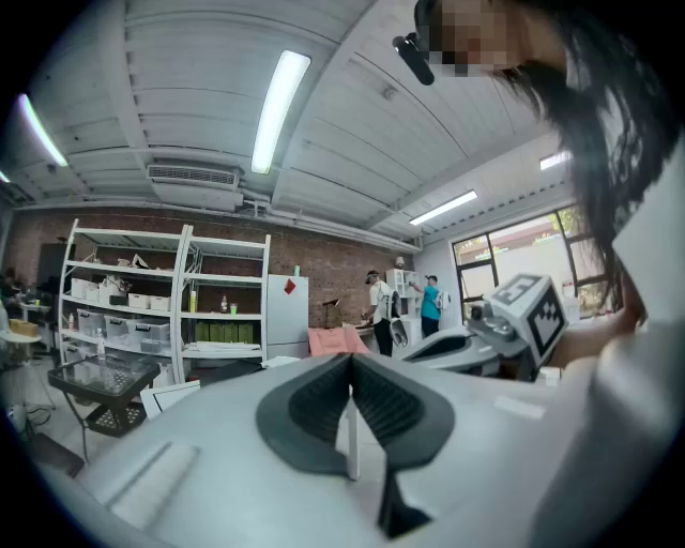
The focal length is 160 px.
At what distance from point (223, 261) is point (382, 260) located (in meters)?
3.326

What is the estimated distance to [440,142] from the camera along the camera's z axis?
5.006ft

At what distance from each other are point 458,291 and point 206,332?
5132mm

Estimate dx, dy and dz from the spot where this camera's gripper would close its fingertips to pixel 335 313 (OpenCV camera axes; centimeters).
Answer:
(-21.0, 71.6, 293.9)

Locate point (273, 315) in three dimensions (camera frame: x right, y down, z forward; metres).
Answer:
(-0.896, 0.520, 1.865)

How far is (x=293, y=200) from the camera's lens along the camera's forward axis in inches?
102.52

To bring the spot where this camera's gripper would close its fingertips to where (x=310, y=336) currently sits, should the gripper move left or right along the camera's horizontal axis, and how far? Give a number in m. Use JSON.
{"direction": "left", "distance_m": 0.439}

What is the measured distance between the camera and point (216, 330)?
162.0cm

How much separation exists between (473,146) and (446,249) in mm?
2920

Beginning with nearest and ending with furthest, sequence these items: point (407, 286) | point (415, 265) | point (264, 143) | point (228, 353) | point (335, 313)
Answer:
point (264, 143)
point (228, 353)
point (335, 313)
point (407, 286)
point (415, 265)

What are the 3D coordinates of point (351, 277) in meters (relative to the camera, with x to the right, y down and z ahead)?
(0.117, 0.096, 3.378)

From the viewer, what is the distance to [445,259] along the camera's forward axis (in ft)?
13.094

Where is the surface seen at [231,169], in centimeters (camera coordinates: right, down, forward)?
(-123.2, -111.9, 135.2)

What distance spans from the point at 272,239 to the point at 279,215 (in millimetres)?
457

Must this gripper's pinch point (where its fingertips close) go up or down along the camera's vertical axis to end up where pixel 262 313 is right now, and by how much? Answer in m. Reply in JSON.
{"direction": "down", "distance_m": 0.414}

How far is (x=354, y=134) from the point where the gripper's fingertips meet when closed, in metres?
2.152

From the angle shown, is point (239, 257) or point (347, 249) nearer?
point (239, 257)

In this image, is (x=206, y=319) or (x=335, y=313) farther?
(x=335, y=313)

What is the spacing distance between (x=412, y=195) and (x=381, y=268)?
185.3 cm

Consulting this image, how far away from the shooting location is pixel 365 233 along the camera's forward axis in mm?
3203

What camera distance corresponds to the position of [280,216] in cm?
246.9

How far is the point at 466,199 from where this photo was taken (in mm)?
2057

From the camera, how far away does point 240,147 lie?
145.9 cm

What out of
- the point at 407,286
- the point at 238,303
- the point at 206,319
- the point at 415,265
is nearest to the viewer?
the point at 206,319

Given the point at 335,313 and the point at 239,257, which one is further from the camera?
the point at 335,313

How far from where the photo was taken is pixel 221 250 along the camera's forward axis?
6.320ft

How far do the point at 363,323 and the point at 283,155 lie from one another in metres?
3.244
